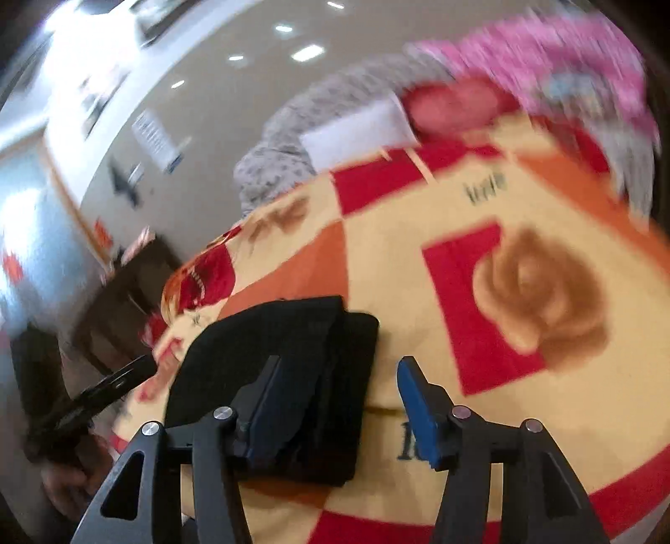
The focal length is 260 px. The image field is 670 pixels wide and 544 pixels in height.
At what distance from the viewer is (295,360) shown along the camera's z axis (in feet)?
0.52

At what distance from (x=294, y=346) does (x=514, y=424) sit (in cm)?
14.4

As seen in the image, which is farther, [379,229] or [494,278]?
[379,229]

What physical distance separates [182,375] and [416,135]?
96.6cm

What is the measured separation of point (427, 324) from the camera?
18.5 cm

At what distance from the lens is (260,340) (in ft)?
0.61

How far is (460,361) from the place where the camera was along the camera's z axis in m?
0.15

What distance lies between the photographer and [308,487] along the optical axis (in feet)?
0.42

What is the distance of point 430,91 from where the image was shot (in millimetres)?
711

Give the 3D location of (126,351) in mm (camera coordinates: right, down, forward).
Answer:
(-1361, 349, 1231)

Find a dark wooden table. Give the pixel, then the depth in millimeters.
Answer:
(126, 301), 1750 millimeters

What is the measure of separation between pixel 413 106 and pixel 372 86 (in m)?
0.20

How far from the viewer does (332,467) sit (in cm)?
12.5

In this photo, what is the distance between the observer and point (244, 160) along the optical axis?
103.5cm

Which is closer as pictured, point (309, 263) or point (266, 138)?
point (309, 263)

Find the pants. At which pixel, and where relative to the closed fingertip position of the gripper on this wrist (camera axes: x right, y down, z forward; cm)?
(293, 343), offset (-3.0, -0.5, 4.0)

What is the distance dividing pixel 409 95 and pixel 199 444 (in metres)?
1.11

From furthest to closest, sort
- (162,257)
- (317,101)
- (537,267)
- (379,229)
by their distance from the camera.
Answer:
(162,257) > (317,101) > (379,229) > (537,267)

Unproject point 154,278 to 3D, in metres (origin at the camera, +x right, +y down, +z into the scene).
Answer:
(-1.368, -0.140, 1.588)
